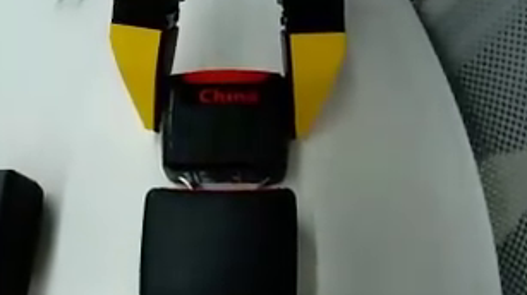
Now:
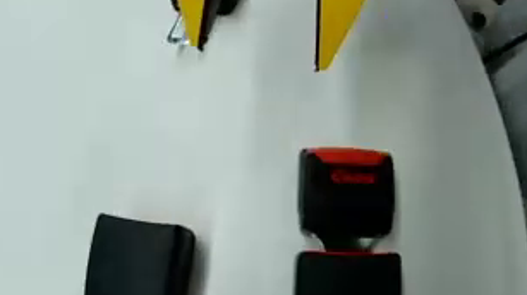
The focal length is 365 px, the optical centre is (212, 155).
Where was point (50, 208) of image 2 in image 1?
out of view
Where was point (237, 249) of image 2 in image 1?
[92, 199]
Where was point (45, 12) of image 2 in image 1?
out of view
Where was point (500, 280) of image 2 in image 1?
[450, 229]
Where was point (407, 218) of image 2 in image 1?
[311, 152]
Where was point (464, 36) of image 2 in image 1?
out of view
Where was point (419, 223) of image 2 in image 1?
[328, 158]
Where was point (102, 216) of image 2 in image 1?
out of view
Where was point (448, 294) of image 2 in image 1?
[378, 248]
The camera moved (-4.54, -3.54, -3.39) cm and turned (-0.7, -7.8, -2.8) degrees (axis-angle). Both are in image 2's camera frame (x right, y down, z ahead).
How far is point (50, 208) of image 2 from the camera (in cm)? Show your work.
In image 1: out of view, so can't triangulate
Estimated depth ≈ 22.3 cm
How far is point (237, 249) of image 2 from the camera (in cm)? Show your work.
In image 1: (92, 199)
Lens distortion: too large to triangulate
Estimated depth ≈ 19.1 cm
